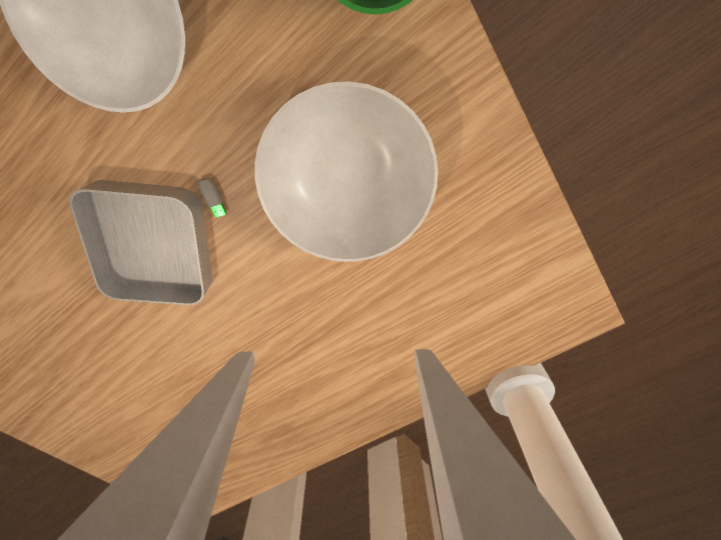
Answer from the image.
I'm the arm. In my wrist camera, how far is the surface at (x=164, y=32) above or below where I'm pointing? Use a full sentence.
The gripper's vertical error to the surface at (x=164, y=32), expressed in its own frame, is 11.9cm up.
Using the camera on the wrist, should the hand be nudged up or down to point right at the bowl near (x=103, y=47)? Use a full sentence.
To line up on the bowl near (x=103, y=47), the camera view shows the gripper should go up.
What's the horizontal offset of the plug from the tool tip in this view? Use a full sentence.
Laterally, the plug lies away from the gripper tips by 13.8cm left.
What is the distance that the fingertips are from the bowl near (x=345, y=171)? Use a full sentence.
The Euclidean distance from the gripper fingertips to the bowl near (x=345, y=171) is 26.2cm.
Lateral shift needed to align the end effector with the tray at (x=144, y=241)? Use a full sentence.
The arm's lateral step to align the jaws with the tray is 22.5cm left.
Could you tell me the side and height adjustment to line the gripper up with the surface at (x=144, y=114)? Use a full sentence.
To center the surface at (x=144, y=114) on the tool axis, the gripper moves 18.7cm left and 5.6cm up.
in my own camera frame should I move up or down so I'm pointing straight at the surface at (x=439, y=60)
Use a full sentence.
From the wrist cam's viewpoint, getting the tool on the surface at (x=439, y=60) means going up.
